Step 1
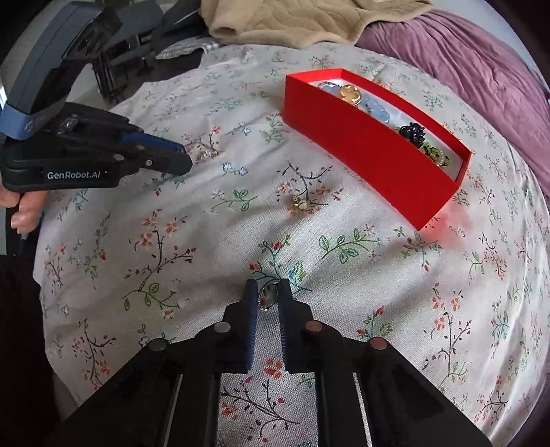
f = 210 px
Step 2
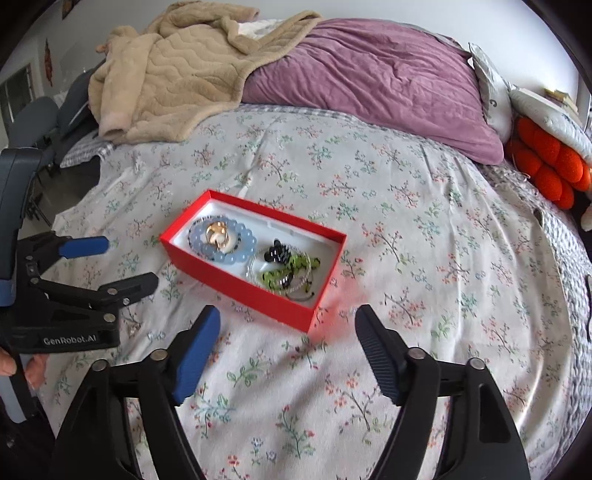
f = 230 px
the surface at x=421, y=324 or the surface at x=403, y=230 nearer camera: surface at x=421, y=324
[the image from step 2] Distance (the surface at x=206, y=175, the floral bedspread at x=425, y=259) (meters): 0.385
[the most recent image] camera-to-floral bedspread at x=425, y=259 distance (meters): 0.267
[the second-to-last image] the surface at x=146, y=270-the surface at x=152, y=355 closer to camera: surface at x=152, y=355
